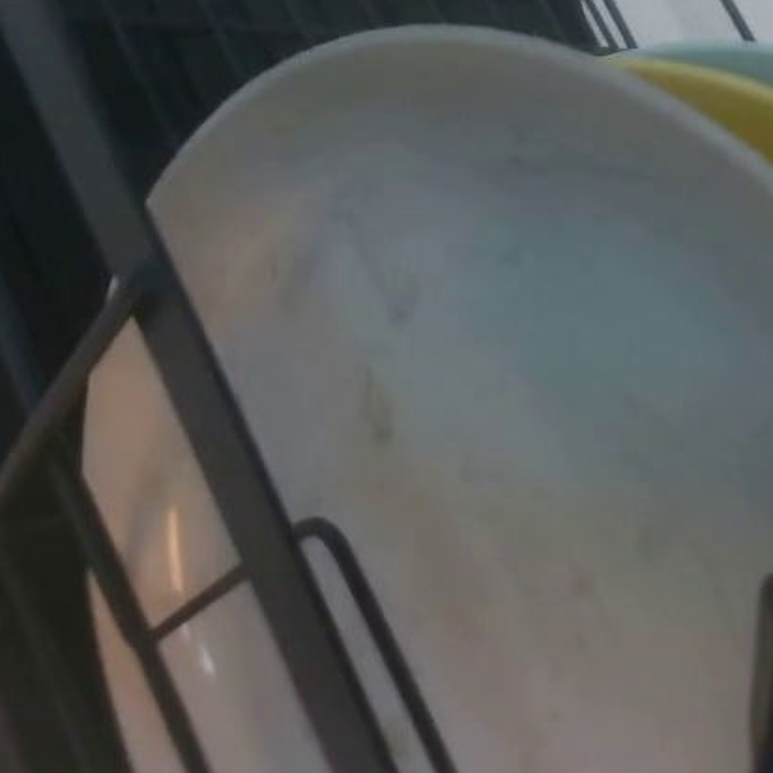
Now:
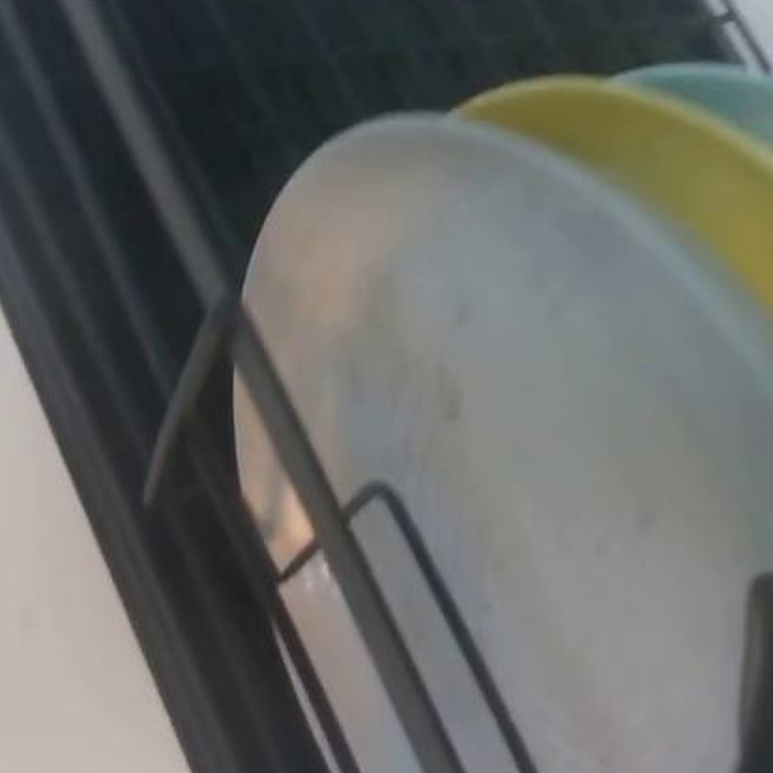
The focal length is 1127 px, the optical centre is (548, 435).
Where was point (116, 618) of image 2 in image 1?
out of view
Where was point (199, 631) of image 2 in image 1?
[26, 702]
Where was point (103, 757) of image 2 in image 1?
out of view
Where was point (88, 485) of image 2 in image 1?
out of view
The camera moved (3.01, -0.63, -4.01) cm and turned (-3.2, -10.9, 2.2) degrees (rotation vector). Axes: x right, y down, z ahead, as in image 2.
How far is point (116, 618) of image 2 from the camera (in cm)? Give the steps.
In image 1: out of view, so can't triangulate
Estimated depth ≈ 29.6 cm
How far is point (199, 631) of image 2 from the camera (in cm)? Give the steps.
In image 1: (26, 702)
Lens distortion: small
Corrected for the turn = (26, 702) rotated by (3.2, 10.9, -2.2) degrees = (281, 636)
Shift in x = 281 - 199 = 82 px
Pixels from centre = 281 - 548 = -267 px
Depth = (focal length · move right - pixels from centre · move ahead) / shift = (1127 · 3.01 - (-267) · (-4.01)) / 82 = (3392.27 - 1070.67) / 82 = 2321.6 / 82 = 28.3 cm
